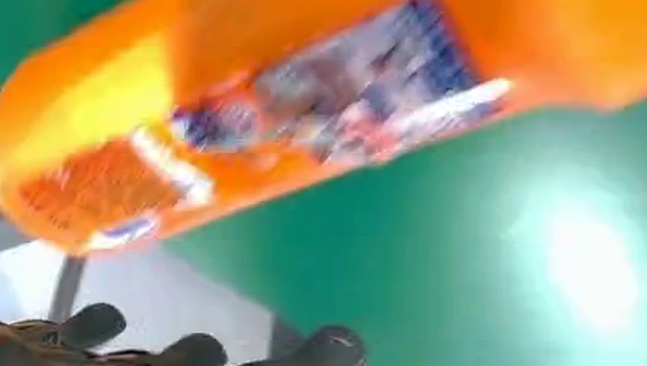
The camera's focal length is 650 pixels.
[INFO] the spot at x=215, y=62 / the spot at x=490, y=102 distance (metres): 0.08
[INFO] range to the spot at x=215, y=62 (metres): 0.18
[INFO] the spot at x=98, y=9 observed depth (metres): 0.24
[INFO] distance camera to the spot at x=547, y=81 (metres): 0.18
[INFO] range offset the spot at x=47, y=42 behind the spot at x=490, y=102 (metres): 0.07
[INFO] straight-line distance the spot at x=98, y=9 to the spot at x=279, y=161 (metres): 0.10
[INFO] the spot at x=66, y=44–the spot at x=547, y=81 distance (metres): 0.15
